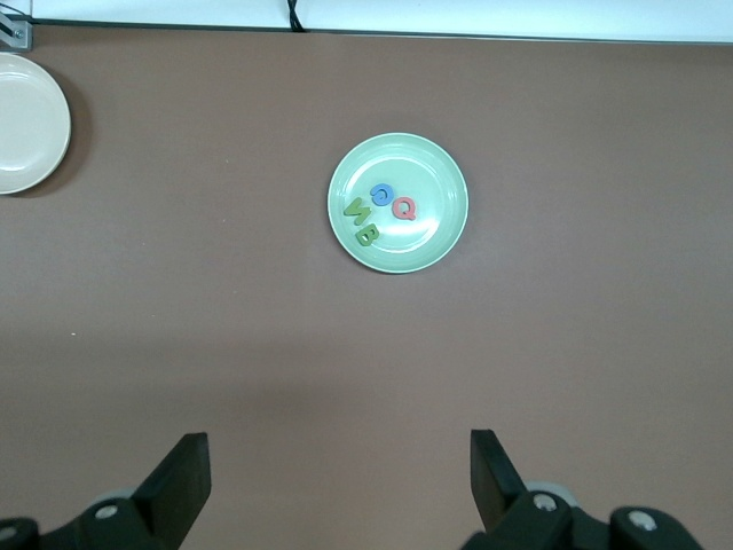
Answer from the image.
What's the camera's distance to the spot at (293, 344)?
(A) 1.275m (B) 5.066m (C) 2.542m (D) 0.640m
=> (D) 0.640m
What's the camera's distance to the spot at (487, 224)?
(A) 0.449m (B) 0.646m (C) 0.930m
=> (B) 0.646m
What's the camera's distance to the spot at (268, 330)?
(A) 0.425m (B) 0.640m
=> (B) 0.640m
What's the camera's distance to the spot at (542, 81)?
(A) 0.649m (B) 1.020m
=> (A) 0.649m
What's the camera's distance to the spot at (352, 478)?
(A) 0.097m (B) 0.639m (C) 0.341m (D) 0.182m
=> (B) 0.639m
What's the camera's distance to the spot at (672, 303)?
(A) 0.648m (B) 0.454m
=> (A) 0.648m
